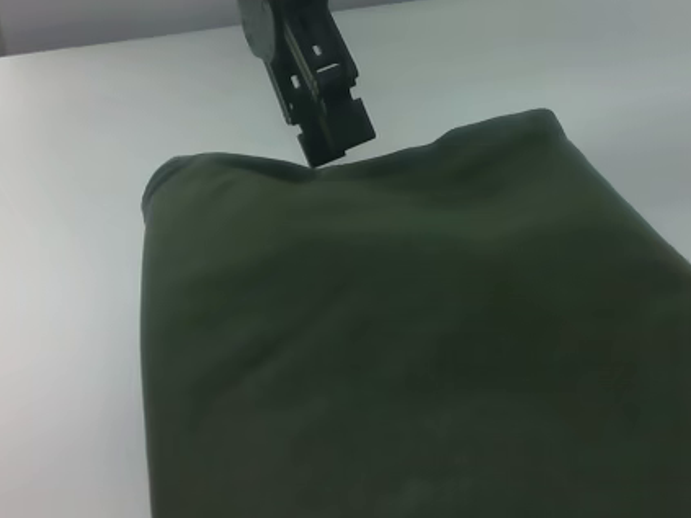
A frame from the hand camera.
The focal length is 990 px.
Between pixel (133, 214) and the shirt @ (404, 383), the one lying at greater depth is pixel (133, 214).
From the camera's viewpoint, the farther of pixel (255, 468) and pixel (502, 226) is pixel (502, 226).
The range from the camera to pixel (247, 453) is 31.8 cm.
